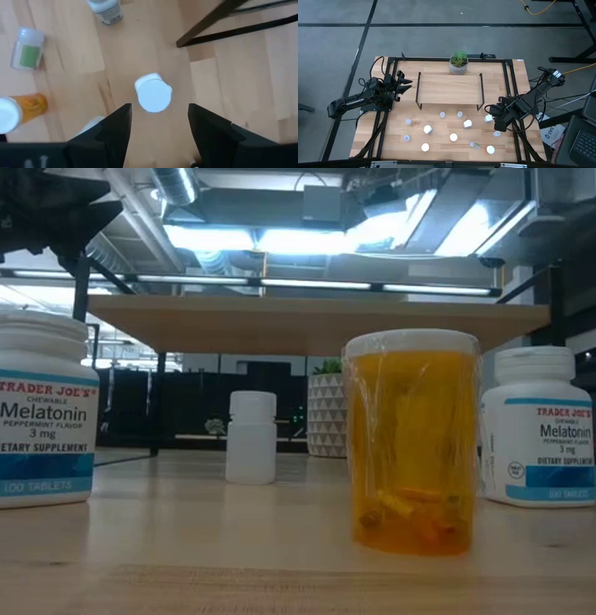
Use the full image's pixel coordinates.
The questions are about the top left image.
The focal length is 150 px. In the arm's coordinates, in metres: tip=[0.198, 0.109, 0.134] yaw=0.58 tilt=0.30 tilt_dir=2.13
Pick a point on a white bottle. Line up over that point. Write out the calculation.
White bottle: pixel (153, 95)
Going straight down, the gripper lands at: (157, 96)
Offset right in the image ≈ -0.003 m
Offset up in the image ≈ 0.002 m
Image right, in the arm's axes = (cos(yaw), sin(yaw)) = (cos(0.58), sin(0.58)) = (0.836, 0.548)
Image up, in the arm's axes = (-sin(yaw), cos(yaw)) = (-0.548, 0.836)
Move = offset right · image right + offset up · image up = -0.003 · (0.836, 0.548) + 0.002 · (-0.548, 0.836) = (-0.004, 0.000) m
New position = tip + move = (0.198, 0.109) + (-0.004, 0.000) = (0.194, 0.109) m
Length of the move = √((-0.004)² + 0.000²) = 0.004 m
Already lined up (within 0.02 m)? 0.004 < 0.02, so yes
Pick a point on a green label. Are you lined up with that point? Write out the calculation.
Green label: pixel (27, 47)
Going straight down, the gripper lands at: (157, 96)
Offset right in the image ≈ -0.183 m
Offset up in the image ≈ 0.064 m
Image right, in the arm's axes = (cos(yaw), sin(yaw)) = (cos(0.58), sin(0.58)) = (0.836, 0.548)
Image up, in the arm's axes = (-sin(yaw), cos(yaw)) = (-0.548, 0.836)
Move = offset right · image right + offset up · image up = -0.183 · (0.836, 0.548) + 0.064 · (-0.548, 0.836) = (-0.188, -0.047) m
New position = tip + move = (0.198, 0.109) + (-0.188, -0.047) = (0.010, 0.062) m
Length of the move = √((-0.188)² + (-0.047)²) = 0.194 m
Lined up (within 0.02 m)? 0.194 ≥ 0.02, so no
